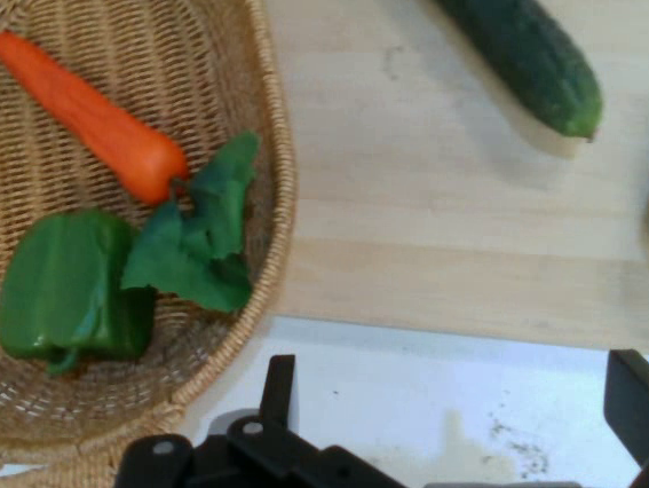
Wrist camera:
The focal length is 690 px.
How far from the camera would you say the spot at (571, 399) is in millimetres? The estimated depth of the spot at (571, 399) from the camera is 372 mm.
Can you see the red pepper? nope
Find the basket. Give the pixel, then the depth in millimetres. (278, 151), 346 mm
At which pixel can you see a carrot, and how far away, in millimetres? (95, 120), 407 mm
